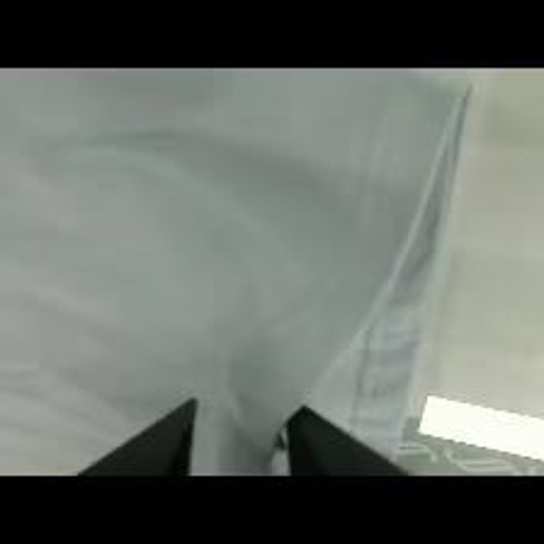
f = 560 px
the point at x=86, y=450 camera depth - 321 mm
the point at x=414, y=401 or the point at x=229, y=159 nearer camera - the point at x=229, y=159
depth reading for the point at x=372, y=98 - 192 mm
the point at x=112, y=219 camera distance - 238 mm
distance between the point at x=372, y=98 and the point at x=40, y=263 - 165 mm
